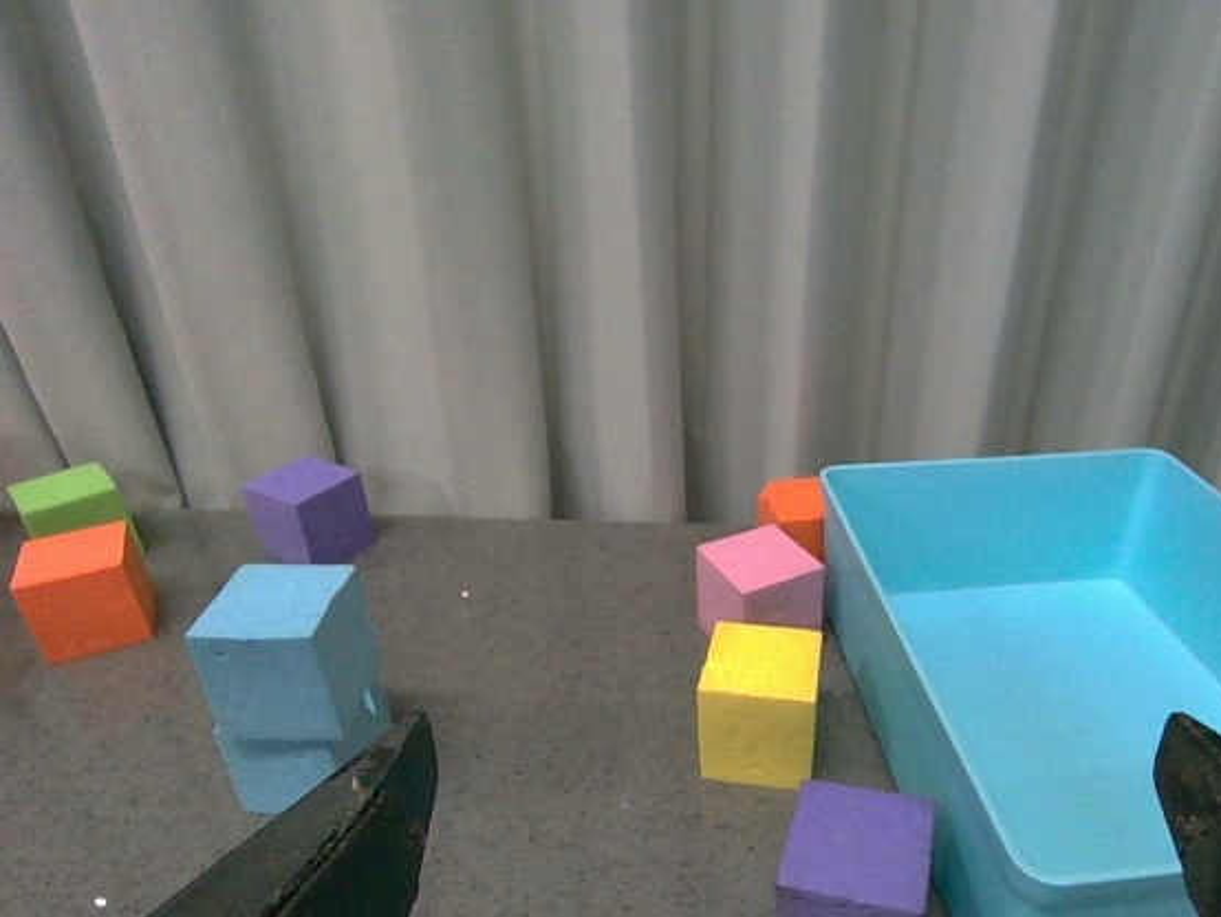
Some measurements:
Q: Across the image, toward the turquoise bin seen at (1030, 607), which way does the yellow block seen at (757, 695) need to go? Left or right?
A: Right.
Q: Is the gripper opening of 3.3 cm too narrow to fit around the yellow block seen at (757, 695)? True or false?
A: True.
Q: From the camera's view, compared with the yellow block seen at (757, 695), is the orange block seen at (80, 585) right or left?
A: Left.
